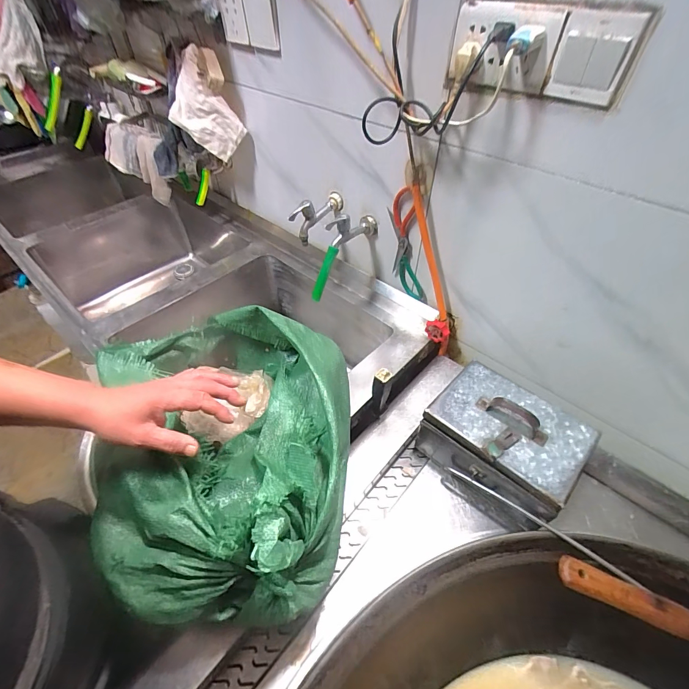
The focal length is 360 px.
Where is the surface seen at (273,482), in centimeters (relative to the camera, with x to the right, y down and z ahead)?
(-8.5, 16.7, 42.8)

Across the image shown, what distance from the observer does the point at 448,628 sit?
0.536 metres

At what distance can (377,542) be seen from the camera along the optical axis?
61.8cm

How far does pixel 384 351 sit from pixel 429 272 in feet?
0.671

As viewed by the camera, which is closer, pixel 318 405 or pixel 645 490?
pixel 318 405

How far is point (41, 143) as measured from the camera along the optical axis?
1482 millimetres

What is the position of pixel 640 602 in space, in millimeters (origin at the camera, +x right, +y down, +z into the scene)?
(380, 331, 456)

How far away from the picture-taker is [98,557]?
42.8cm

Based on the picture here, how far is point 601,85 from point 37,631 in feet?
2.730

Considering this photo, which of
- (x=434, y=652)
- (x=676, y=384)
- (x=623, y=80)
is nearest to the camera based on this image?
(x=623, y=80)

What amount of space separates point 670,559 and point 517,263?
0.519 m

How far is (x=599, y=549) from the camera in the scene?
1.811ft

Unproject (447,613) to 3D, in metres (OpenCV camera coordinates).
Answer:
(0.155, 0.404, 0.534)

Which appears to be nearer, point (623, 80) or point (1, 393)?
point (1, 393)

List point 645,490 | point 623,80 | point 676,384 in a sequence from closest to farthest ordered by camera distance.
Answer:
point 623,80 → point 676,384 → point 645,490

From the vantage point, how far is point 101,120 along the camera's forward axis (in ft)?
4.254

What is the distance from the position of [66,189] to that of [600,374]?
2059 millimetres

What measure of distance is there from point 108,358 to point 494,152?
69.5 cm

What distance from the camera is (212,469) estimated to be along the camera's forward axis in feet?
1.599

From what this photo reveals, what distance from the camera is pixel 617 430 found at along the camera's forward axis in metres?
0.674

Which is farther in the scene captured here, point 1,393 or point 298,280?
point 298,280

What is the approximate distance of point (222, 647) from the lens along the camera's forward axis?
0.490 m

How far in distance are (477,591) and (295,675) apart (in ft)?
0.949
